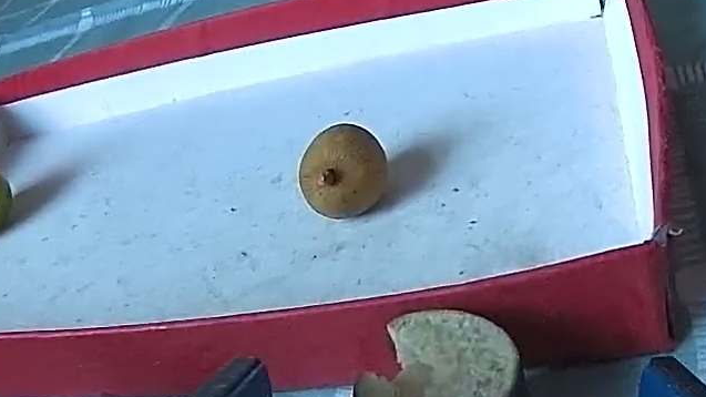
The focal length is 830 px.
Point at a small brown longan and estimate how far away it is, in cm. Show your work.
Position in the image: (343, 173)
Edges: (343, 123), (343, 217)
Span in pixels = 217 - 123 = 94 px
Physical span ≈ 3.0 cm
Depth = focal length × physical span / span in pixels = 830 × 3.0 / 94 = 26.5 cm
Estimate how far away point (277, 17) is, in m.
0.35
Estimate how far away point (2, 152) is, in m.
0.39
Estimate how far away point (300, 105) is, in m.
0.34
